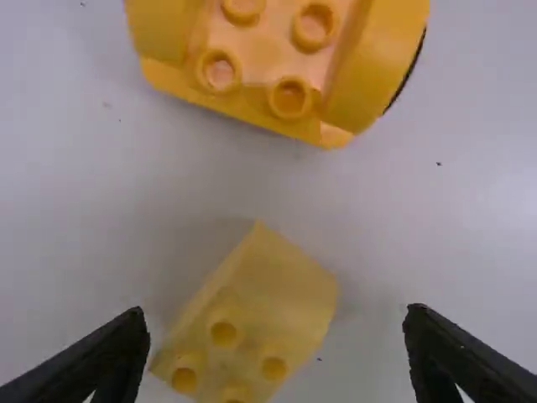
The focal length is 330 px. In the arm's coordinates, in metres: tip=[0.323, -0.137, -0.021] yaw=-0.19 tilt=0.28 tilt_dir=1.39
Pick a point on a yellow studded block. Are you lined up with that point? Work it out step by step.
Yellow studded block: at (308, 70)
Where the gripper would land: (277, 323)
Offset right in the image ≈ 0.007 m
Offset up in the image ≈ 0.066 m
Image right, in the arm's axes = (cos(yaw), sin(yaw)) = (cos(-0.19), sin(-0.19)) = (0.982, -0.189)
Image up, in the arm's axes = (-sin(yaw), cos(yaw)) = (0.189, 0.982)
Move = offset right * image right + offset up * image up = 0.007 * (0.982, -0.189) + 0.066 * (0.189, 0.982) = (0.019, 0.063) m
Goal = tip + move = (0.323, -0.137) + (0.019, 0.063) = (0.342, -0.074) m
Length of the move = sqrt(0.019^2 + 0.063^2) = 0.066 m
Lined up (within 0.02 m)? 0.066 >= 0.02, so no
